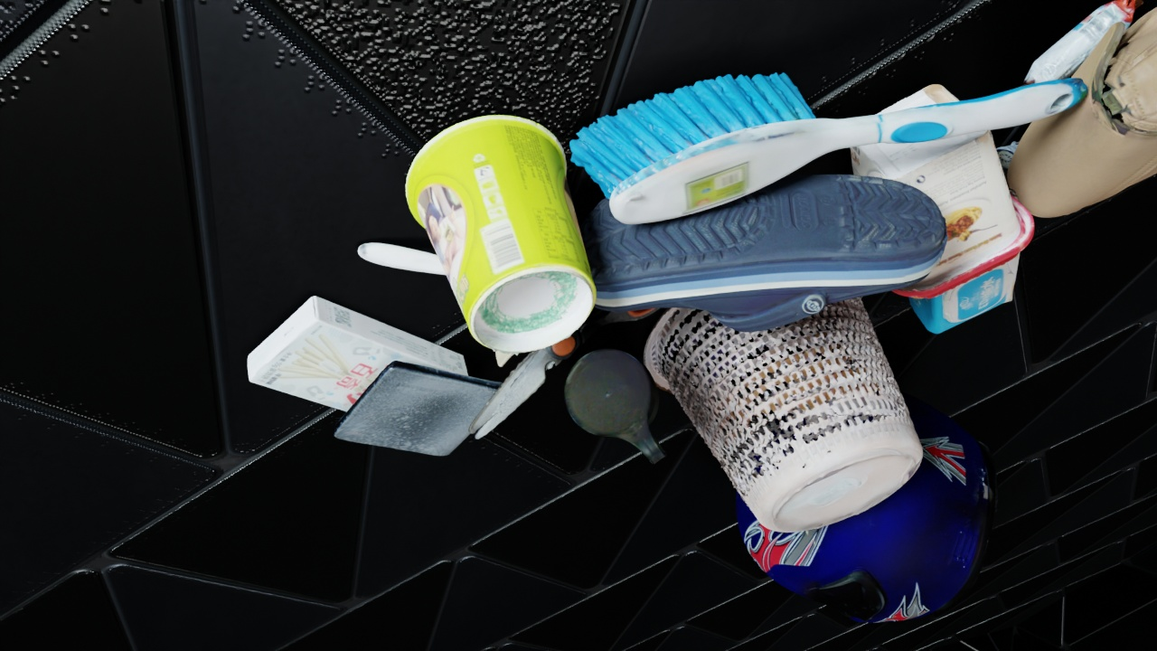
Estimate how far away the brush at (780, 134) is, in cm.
54.1
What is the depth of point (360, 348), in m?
0.652
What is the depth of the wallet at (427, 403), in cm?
69.5
